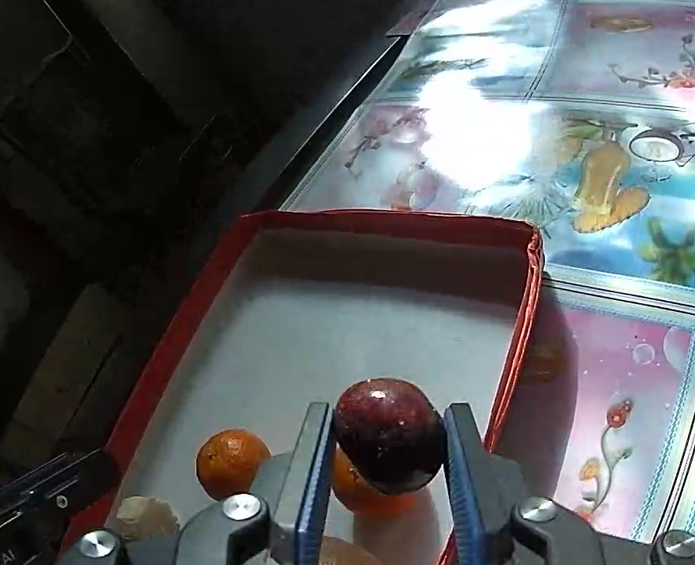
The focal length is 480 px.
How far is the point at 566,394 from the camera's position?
0.175 meters

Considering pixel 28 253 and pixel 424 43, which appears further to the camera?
pixel 28 253

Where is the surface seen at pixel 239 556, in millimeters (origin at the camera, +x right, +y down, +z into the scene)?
(-18, 43, 66)

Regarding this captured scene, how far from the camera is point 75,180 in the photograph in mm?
1373

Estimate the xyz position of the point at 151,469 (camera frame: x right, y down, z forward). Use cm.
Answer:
(-11.8, 10.9, 25.3)

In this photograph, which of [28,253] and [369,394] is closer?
[369,394]

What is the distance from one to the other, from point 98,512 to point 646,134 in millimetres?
390

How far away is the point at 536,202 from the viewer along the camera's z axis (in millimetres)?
242

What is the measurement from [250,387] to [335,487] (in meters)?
0.101

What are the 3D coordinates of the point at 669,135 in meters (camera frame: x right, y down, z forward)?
(0.183, -0.087, 0.222)

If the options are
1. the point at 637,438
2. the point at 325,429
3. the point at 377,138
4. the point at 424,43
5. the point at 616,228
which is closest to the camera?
the point at 325,429

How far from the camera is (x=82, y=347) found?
148.9cm

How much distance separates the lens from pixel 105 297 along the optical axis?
1555 mm

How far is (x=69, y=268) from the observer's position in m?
1.652

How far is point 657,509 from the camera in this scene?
0.131m

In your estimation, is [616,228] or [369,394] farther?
[616,228]

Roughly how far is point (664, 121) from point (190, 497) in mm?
345

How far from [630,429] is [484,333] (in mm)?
78

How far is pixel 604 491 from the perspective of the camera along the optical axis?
146 mm

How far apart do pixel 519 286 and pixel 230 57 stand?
5.990ft

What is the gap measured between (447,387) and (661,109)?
0.217 metres

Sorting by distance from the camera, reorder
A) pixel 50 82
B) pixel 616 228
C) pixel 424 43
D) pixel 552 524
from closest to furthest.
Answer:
pixel 552 524 < pixel 616 228 < pixel 424 43 < pixel 50 82

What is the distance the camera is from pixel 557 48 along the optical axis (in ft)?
1.042
